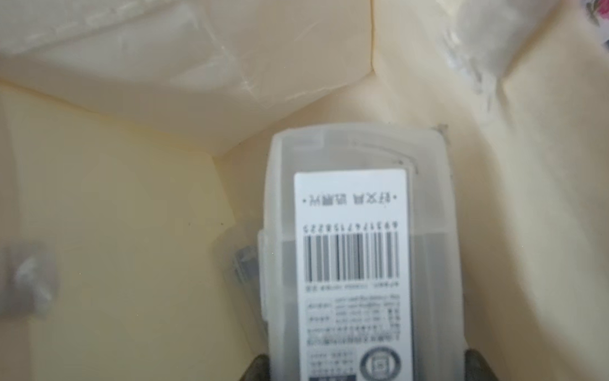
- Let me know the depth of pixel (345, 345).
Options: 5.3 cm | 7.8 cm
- 7.8 cm
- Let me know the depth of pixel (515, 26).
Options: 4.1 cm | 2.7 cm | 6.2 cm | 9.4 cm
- 6.2 cm
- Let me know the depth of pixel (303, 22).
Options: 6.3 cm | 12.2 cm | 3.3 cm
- 12.2 cm
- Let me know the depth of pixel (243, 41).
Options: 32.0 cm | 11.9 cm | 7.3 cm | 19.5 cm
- 11.9 cm
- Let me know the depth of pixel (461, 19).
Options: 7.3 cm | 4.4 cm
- 7.3 cm
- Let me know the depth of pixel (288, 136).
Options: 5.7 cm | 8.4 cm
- 8.4 cm
